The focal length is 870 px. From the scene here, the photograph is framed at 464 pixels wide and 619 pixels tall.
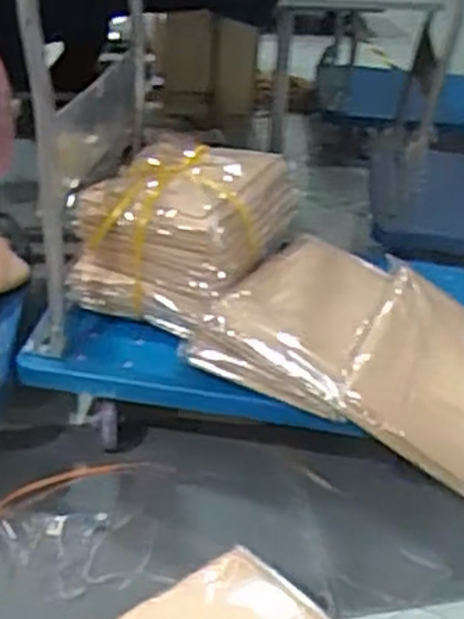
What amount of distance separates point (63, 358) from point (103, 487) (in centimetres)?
23.0

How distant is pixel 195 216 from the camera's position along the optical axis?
1472 mm

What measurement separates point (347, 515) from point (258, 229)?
0.555 meters

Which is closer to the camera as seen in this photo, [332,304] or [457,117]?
[332,304]

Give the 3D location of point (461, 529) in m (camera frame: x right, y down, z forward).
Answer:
(0.422, 0.402, 1.594)

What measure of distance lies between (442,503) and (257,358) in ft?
1.486

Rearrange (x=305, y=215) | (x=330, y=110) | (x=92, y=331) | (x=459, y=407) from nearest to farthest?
(x=459, y=407) < (x=92, y=331) < (x=305, y=215) < (x=330, y=110)

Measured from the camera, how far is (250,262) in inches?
63.58

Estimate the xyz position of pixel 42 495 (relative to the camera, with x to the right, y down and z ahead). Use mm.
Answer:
(-309, 304, 1479)

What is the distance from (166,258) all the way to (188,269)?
0.043 metres

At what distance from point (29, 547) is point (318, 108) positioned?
6.012 feet

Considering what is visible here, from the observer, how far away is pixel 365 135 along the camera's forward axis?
273.7 cm

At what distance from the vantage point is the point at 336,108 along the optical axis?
9.076ft

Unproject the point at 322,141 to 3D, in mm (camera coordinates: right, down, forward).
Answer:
(299, -554, 2848)

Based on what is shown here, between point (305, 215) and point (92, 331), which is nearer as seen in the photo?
point (92, 331)

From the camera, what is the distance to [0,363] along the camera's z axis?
59.49 inches

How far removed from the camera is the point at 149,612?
3.731ft

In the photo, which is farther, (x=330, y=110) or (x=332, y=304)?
(x=330, y=110)

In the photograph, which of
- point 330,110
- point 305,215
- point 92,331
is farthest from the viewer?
point 330,110

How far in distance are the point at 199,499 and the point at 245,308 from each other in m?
0.338

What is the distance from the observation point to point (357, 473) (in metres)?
1.590

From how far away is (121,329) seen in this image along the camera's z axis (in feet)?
5.056

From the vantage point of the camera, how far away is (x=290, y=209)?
1703 mm
